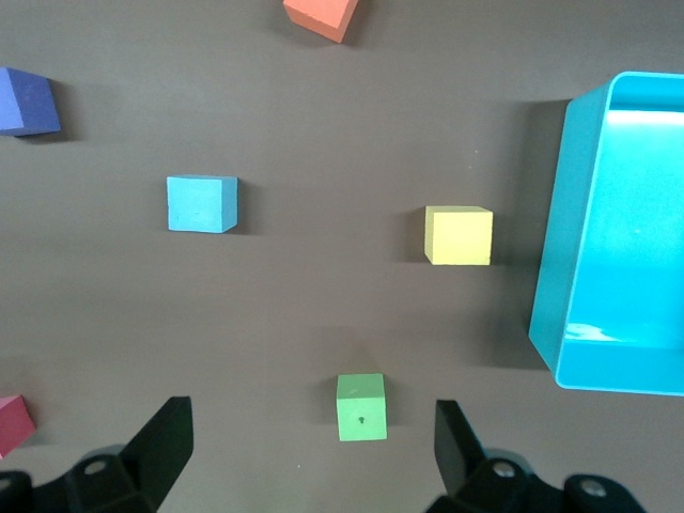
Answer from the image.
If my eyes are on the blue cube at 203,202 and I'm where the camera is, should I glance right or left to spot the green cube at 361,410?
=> right
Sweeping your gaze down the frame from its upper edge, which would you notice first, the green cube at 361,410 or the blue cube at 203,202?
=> the blue cube
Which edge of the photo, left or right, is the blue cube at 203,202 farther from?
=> right
